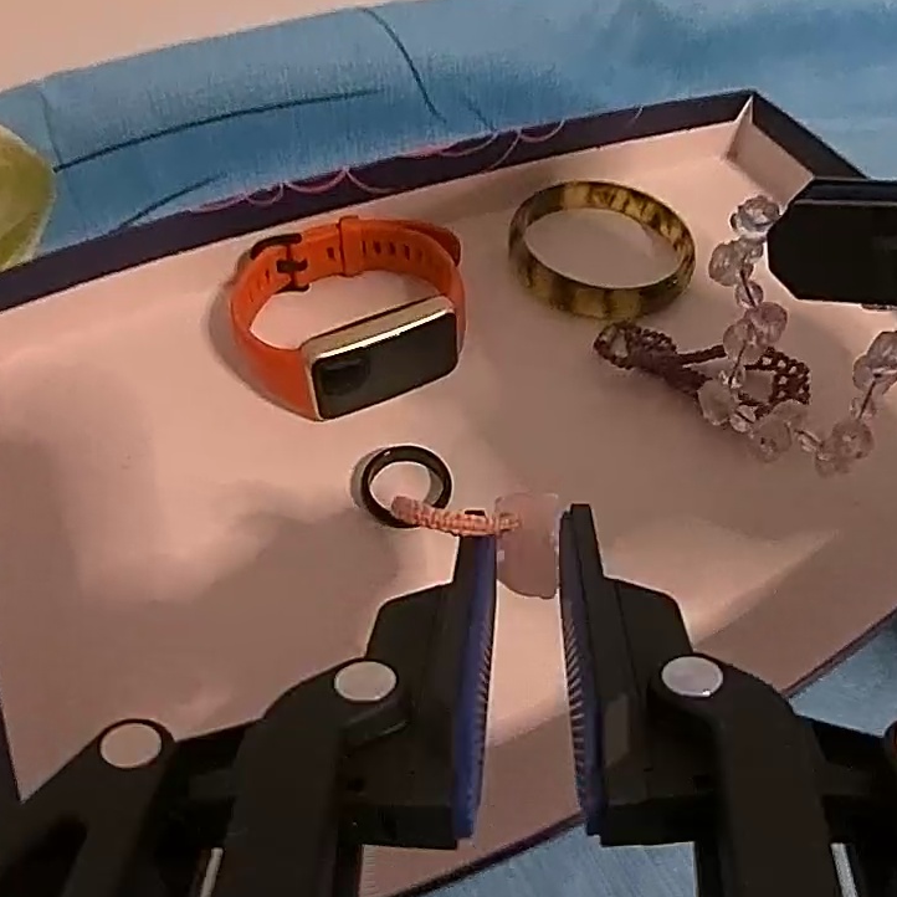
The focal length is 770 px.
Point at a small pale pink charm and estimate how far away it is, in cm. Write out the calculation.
Position in the image: (524, 558)
Opposite edges: (523, 596), (529, 493)
Apparent size = √((529 − 523)² + (596 − 493)²) = 103 px
Real size ≈ 2.0 cm
Distance from the camera = focal length × real size / apparent size = 770 × 2.0 / 103 = 15.0 cm
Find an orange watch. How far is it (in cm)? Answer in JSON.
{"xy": [365, 362], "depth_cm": 18.9}
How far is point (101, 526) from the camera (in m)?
0.166
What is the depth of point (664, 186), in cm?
28.2
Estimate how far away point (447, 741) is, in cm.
7.3
